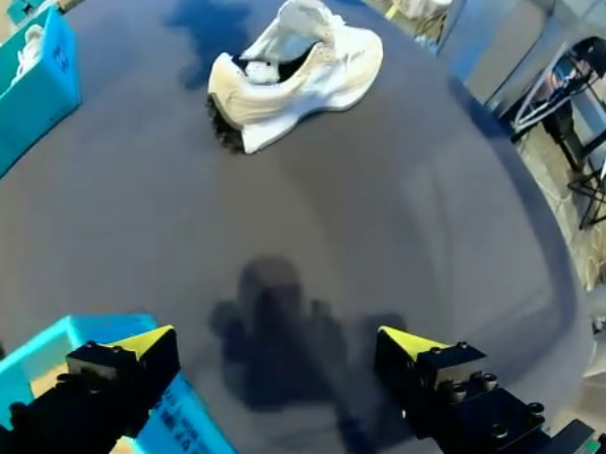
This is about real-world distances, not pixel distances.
**how far apart pixel 457,57 and pixel 299,48**
around 62.0 cm

**Kindly provide the distance between pixel 498,235 and pixel 62,118.**
around 76.4 cm

**How much farther off is pixel 299,48 than pixel 407,372?**
around 24.7 cm

**Is pixel 498,235 nearer than 50 cm to the camera or not? Write 1 for yes and 0 for no.**
1

